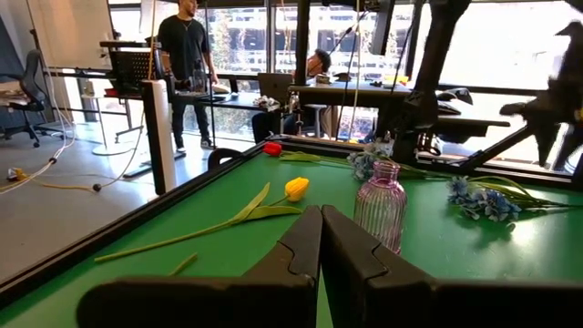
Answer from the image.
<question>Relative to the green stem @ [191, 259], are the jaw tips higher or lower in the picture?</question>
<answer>Higher.</answer>
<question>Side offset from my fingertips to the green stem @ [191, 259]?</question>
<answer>13.8 cm to the left.</answer>
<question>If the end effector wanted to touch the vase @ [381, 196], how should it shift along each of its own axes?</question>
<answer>9.2 cm to the right, 9.5 cm down, 22.1 cm forward.</answer>
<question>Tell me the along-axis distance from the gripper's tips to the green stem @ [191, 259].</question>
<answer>About 20.7 cm.</answer>
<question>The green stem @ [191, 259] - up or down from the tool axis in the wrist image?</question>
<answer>Down.</answer>
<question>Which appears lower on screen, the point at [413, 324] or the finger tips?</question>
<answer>The point at [413, 324].</answer>
